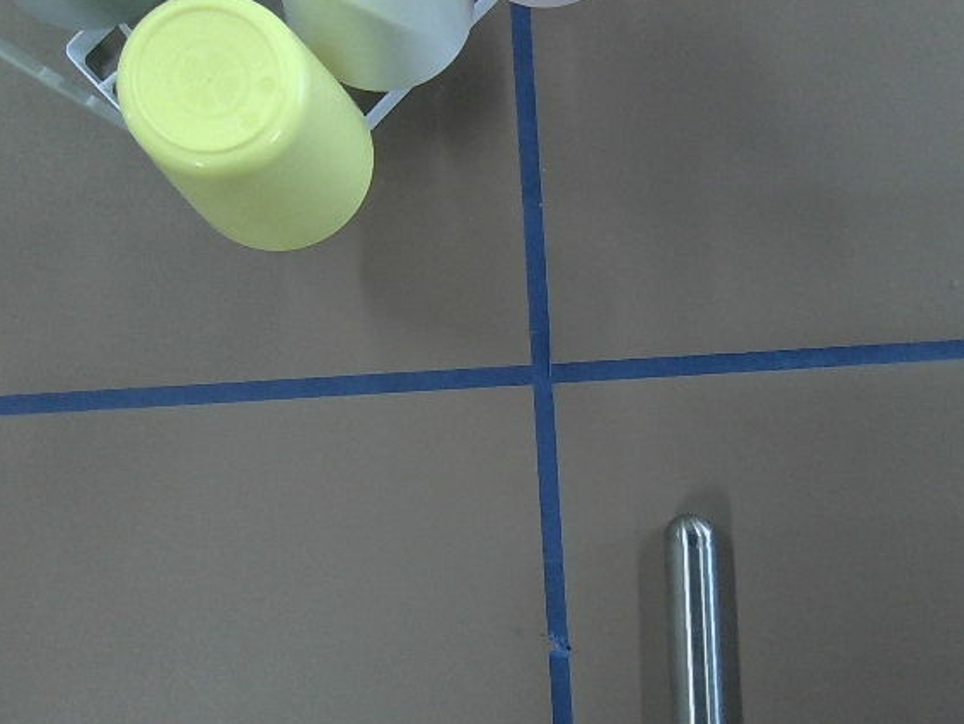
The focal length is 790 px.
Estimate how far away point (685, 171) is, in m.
0.392
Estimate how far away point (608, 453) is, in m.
0.393
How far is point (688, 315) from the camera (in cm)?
39.2
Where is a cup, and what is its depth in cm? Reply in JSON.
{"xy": [232, 106], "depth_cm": 23.6}
